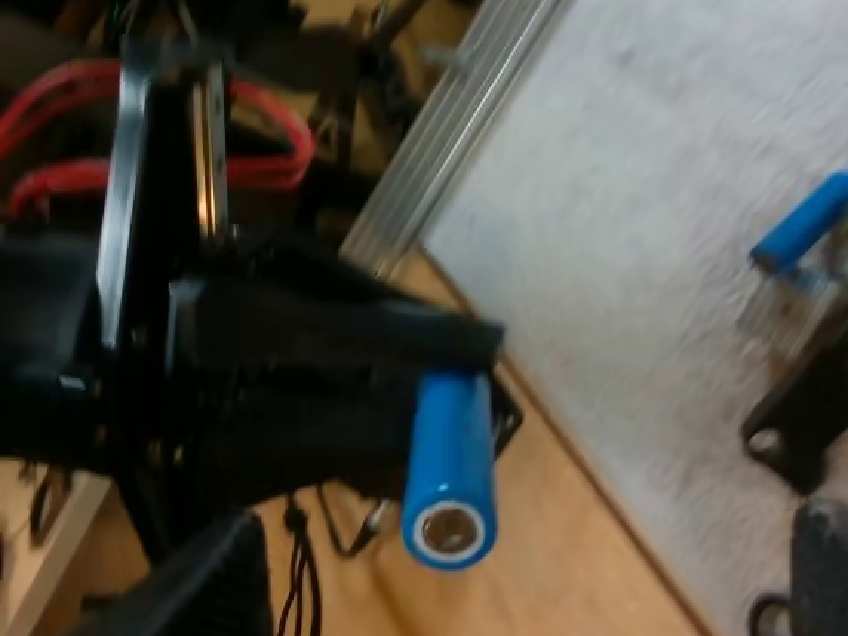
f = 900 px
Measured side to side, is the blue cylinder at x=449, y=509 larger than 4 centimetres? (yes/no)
No

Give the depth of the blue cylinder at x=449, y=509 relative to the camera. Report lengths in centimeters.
Its depth is about 17 centimetres.

